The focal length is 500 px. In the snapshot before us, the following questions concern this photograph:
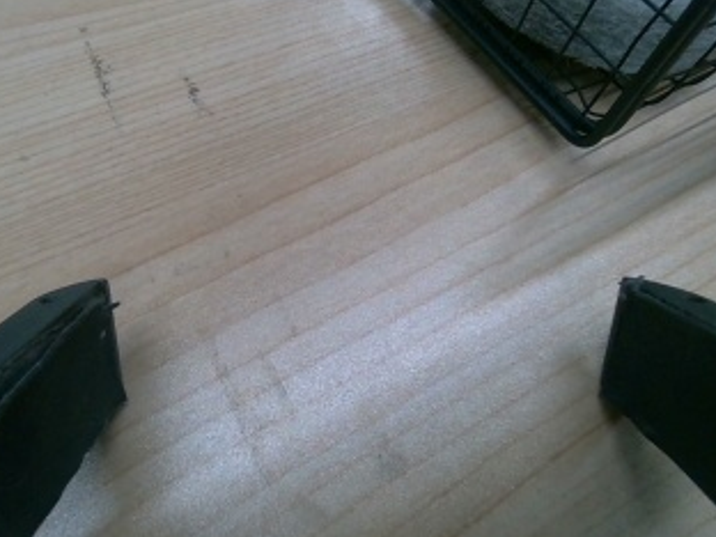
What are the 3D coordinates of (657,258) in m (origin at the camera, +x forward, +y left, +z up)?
(0.117, -0.066, 0.002)

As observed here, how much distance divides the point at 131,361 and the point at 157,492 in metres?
0.026

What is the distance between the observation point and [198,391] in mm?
95

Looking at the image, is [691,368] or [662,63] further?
[662,63]

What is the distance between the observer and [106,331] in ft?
0.250

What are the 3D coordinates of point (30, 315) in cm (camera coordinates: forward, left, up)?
(6.6, 4.7, -0.7)

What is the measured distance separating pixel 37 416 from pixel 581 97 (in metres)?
0.132

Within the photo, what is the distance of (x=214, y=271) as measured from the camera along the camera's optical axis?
0.351ft

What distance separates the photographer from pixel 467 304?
10.9cm

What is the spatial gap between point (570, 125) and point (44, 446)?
123 millimetres

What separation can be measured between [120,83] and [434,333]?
0.344ft

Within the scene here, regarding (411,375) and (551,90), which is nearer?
(411,375)

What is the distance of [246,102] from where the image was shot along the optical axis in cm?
12.9

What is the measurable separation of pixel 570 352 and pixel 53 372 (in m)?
0.094

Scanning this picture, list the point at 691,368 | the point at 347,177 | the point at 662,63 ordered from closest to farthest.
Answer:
1. the point at 691,368
2. the point at 662,63
3. the point at 347,177

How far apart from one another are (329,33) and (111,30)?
6.3 centimetres

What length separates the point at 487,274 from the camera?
0.368 feet

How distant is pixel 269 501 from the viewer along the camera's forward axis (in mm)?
88

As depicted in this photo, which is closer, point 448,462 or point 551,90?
point 448,462

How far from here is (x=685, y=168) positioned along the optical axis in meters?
0.129

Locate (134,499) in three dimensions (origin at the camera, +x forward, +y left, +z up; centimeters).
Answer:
(8.6, 4.0, -4.2)

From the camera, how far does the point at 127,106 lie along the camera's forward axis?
0.125 metres

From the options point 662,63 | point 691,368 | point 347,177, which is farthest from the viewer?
point 347,177
